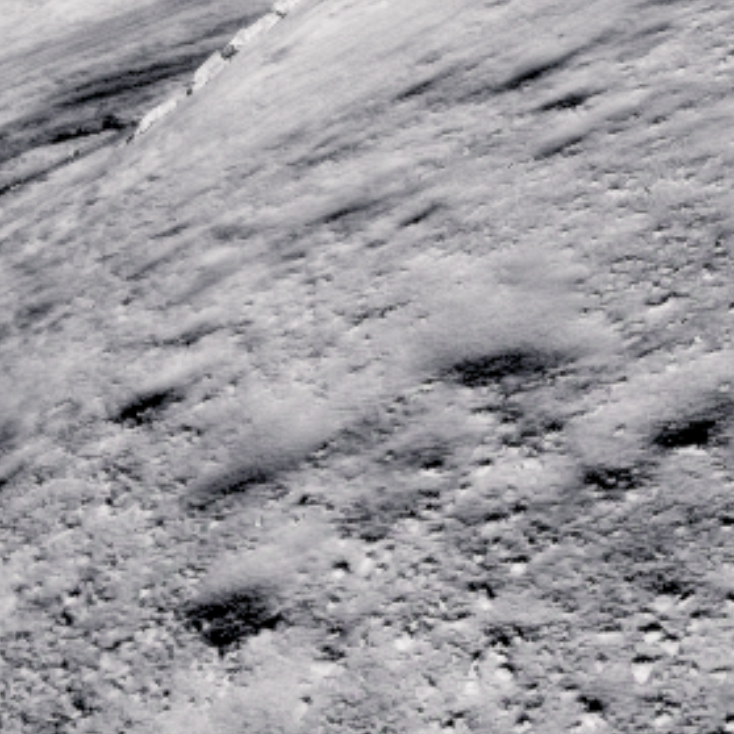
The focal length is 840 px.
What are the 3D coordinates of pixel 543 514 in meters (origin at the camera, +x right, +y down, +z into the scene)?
(0.77, 0.63, 3.60)

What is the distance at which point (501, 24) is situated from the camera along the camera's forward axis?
10.9 meters

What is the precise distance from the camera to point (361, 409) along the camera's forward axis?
517 cm

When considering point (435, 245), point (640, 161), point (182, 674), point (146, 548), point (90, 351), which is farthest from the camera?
point (90, 351)

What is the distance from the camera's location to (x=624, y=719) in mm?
2658

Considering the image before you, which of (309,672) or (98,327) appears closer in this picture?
(309,672)

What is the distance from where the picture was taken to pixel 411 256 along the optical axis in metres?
6.63

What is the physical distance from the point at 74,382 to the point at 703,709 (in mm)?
7202

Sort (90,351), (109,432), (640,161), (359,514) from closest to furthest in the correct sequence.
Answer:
1. (359,514)
2. (640,161)
3. (109,432)
4. (90,351)

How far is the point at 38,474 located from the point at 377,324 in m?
3.11

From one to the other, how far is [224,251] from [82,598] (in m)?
5.23

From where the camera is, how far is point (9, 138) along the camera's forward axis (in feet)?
246

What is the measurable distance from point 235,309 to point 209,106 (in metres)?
11.5

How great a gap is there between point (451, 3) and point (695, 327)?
10.2 meters

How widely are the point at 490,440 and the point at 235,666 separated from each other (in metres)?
1.59

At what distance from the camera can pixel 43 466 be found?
278 inches

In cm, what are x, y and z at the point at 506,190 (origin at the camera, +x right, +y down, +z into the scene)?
(116, -146, 680)

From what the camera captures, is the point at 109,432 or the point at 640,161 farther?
the point at 109,432

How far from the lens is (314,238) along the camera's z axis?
325 inches

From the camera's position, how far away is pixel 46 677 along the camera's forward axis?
4543mm

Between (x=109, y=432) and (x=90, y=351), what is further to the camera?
(x=90, y=351)

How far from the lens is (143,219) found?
1329 cm

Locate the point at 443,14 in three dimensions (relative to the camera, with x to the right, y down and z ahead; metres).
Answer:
(1.18, -5.36, 12.54)
